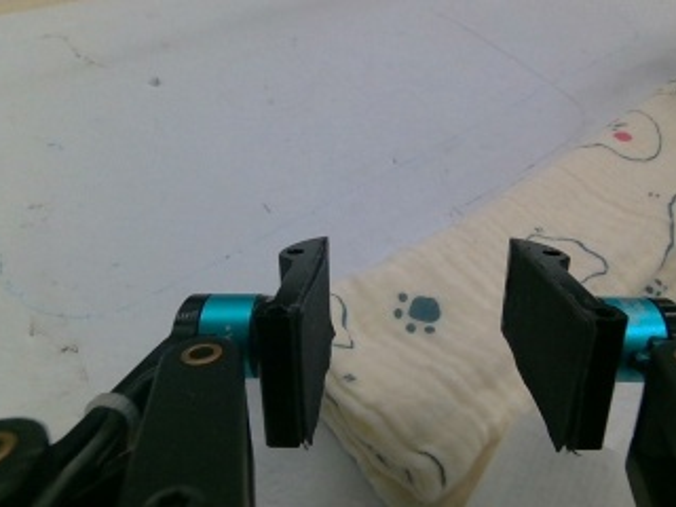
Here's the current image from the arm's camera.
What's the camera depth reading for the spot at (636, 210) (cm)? About 17.6 centimeters
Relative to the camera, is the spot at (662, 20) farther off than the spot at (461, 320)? Yep
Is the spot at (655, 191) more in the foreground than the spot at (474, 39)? Yep
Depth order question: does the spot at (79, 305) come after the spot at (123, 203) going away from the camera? Nope
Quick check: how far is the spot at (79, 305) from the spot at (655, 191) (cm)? About 22.9 centimeters
